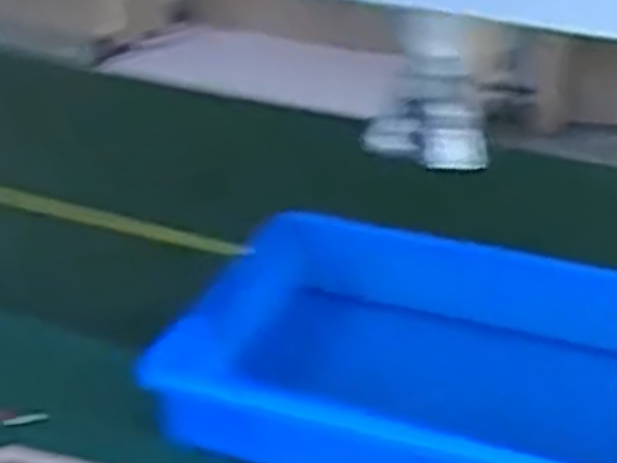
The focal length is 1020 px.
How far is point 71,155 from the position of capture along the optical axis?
124.8 cm

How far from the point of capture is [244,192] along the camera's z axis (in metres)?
1.295

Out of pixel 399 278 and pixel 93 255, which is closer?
pixel 399 278

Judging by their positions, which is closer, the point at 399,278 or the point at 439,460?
the point at 439,460

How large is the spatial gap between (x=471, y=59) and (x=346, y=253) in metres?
0.418

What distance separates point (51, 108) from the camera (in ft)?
4.109

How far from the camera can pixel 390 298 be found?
92.2 cm

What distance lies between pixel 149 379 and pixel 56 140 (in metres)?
0.615

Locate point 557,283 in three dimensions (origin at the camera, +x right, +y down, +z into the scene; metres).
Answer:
(0.220, 0.046, 0.888)

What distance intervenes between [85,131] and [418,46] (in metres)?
0.792

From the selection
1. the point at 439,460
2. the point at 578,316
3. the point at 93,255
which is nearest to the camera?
the point at 439,460

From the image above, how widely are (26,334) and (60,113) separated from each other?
16.95 inches

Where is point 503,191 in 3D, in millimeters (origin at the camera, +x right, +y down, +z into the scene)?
(242, -50, 1263)

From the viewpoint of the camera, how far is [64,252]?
1065 mm

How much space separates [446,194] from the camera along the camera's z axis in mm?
1233

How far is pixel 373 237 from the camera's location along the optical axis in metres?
0.917

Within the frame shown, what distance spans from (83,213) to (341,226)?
265 mm

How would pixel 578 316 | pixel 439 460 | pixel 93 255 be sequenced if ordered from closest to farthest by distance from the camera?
pixel 439 460
pixel 578 316
pixel 93 255

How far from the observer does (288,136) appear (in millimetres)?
1244

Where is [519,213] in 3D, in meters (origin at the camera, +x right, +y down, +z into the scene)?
(0.268, -0.023, 1.287)

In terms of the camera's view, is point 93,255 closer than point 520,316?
No

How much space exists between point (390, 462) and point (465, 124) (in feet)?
0.888

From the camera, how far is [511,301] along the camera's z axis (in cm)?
90.0
